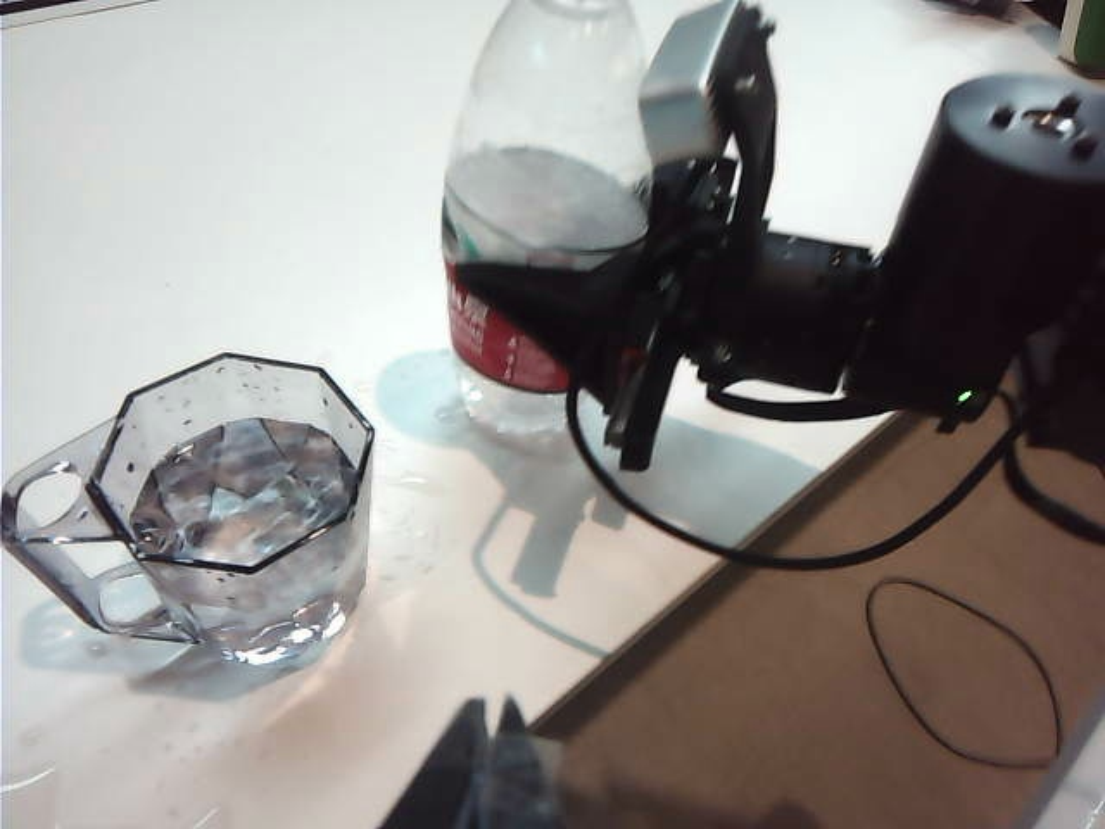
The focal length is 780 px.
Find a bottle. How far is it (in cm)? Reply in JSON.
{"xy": [546, 177], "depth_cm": 26.9}
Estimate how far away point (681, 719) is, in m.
1.022
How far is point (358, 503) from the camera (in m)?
0.256
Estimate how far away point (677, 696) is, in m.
1.040
